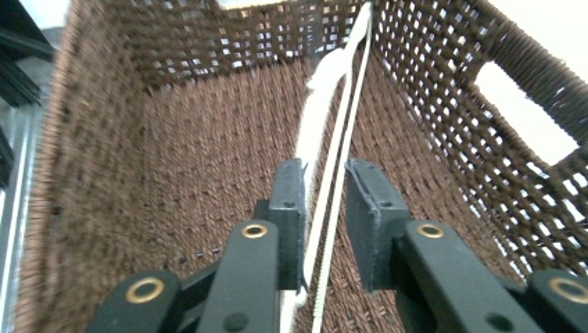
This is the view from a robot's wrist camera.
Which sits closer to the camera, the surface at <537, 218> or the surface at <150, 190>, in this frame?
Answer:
the surface at <537, 218>
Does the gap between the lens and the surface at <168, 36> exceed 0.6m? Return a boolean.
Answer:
false
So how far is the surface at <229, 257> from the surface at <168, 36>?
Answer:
0.264m
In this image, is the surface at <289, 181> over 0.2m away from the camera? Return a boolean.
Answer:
false
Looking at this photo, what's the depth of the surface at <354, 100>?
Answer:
0.294m
